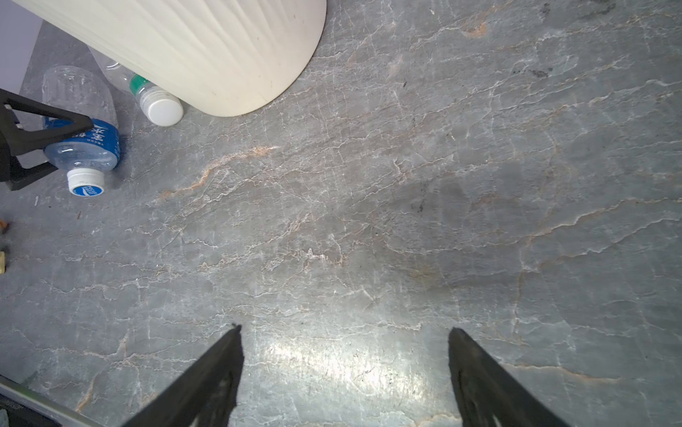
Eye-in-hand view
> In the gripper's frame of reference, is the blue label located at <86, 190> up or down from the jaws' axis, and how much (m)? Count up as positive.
-0.033
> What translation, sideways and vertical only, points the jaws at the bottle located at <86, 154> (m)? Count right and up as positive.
[-0.316, 0.007]
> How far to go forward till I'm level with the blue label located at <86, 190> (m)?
0.220
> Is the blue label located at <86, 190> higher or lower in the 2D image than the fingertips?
Higher.
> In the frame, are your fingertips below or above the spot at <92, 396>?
Above.
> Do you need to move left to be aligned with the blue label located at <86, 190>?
Yep.
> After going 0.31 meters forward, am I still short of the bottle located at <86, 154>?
Nope.
